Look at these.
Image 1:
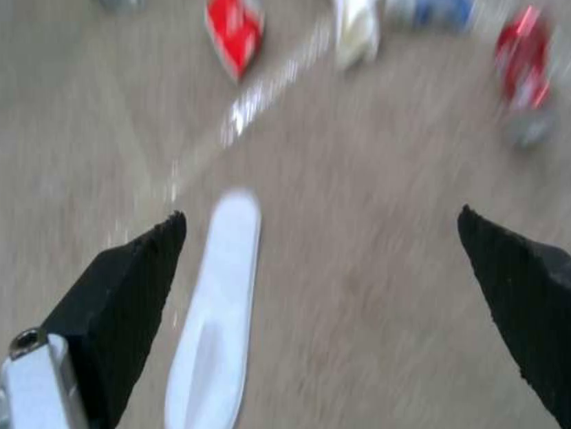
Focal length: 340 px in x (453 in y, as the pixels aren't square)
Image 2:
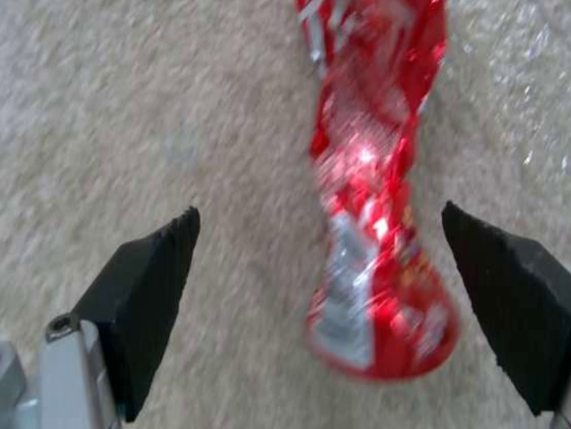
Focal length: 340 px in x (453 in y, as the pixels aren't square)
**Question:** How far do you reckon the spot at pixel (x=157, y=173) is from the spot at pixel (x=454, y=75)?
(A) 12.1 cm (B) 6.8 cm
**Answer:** (A) 12.1 cm

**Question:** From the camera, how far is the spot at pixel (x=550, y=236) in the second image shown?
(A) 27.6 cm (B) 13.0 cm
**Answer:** (B) 13.0 cm

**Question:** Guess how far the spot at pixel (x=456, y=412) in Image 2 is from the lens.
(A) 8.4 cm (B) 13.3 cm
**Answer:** (B) 13.3 cm

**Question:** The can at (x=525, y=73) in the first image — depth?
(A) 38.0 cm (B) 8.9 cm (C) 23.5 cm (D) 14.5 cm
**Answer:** (A) 38.0 cm

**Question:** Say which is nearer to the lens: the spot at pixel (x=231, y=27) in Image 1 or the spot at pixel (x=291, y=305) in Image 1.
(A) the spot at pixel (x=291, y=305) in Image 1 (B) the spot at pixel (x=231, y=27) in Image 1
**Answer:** (A) the spot at pixel (x=291, y=305) in Image 1

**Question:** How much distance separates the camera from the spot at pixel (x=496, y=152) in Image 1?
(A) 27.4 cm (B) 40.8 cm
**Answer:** (B) 40.8 cm

